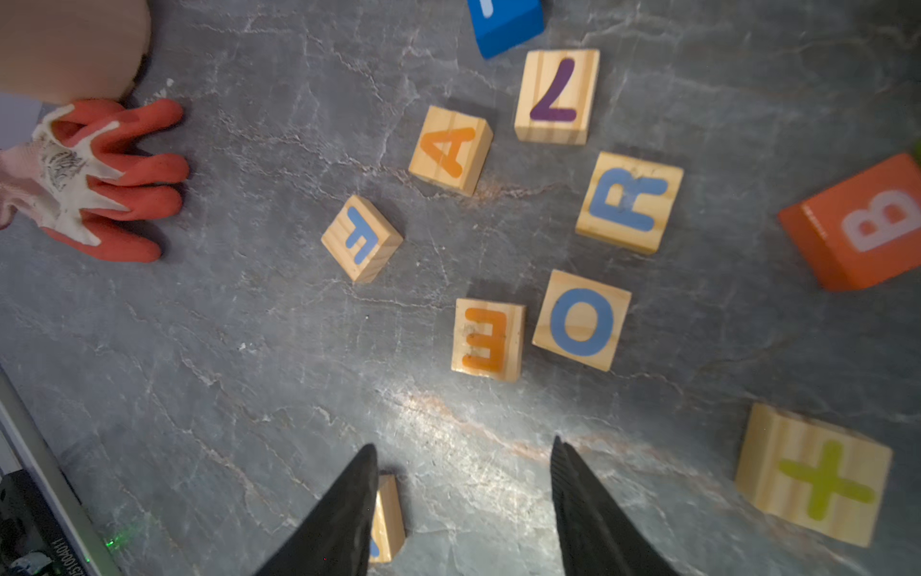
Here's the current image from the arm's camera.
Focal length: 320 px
the solid blue cube gripper-relative location: right: 18 mm; up: 119 mm; forward: 106 mm
the orange glove at <103, 186> approach depth from fingertips: 153 mm
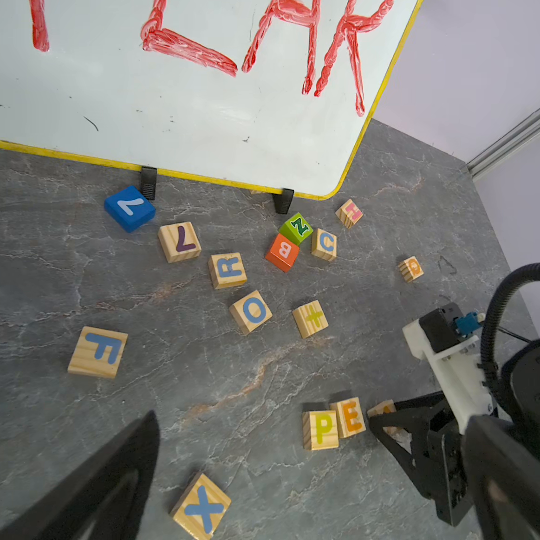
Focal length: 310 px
the whiteboard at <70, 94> gripper-relative location: left: 183 mm; up: 86 mm; forward: 214 mm
the block at <98, 354> approach depth from fingertips: 113 mm
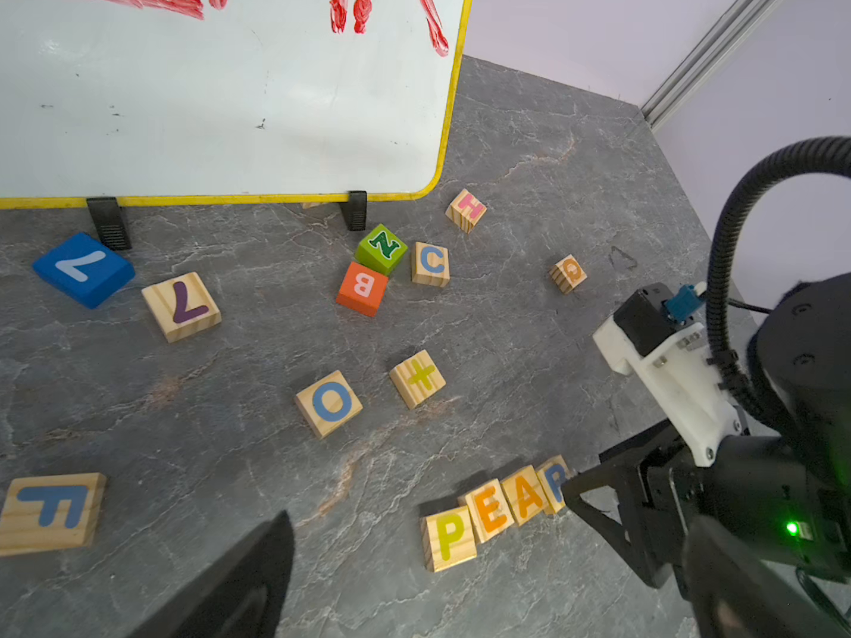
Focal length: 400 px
the solid blue cube gripper-relative location: left: 224 mm; up: 9 mm; forward: 152 mm
the block at <49, 519> approach depth from fingertips: 62 mm
